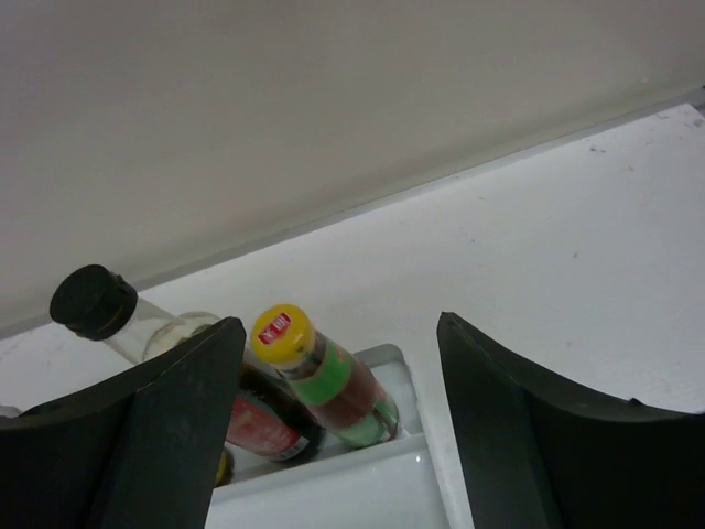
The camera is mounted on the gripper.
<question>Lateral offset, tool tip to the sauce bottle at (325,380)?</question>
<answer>Left by 1.1 cm.</answer>
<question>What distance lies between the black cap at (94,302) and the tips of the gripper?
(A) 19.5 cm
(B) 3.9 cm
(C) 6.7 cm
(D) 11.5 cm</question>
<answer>D</answer>
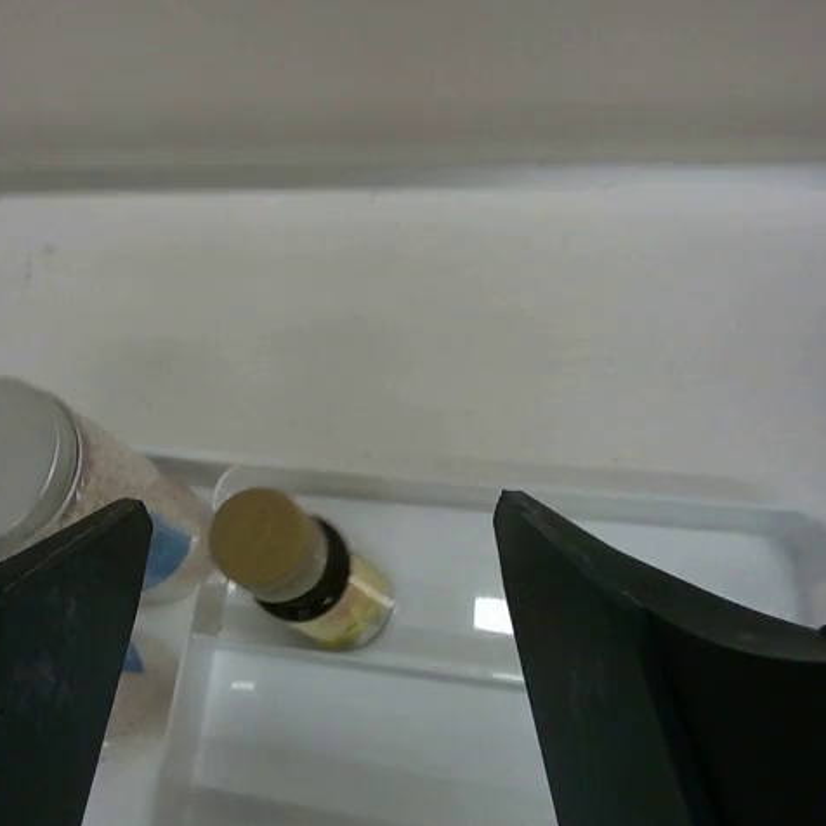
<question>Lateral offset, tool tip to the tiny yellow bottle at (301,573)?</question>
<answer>Left by 0.7 cm.</answer>
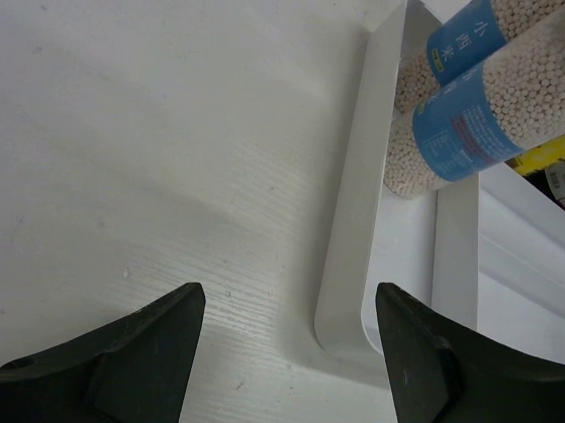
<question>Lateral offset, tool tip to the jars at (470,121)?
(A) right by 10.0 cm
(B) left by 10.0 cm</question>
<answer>A</answer>
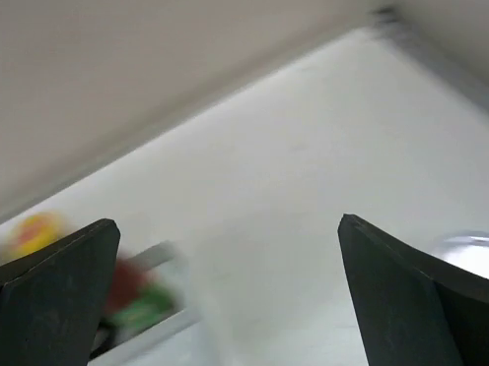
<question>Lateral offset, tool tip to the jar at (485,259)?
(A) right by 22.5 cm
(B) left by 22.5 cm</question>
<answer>A</answer>
